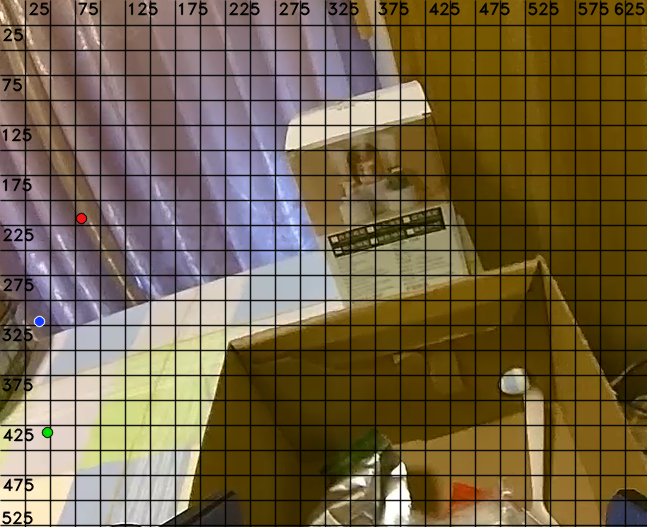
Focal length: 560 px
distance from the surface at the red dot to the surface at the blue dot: 443 mm
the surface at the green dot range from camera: 602 mm
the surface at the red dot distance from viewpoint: 1573 mm
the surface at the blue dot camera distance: 1765 mm
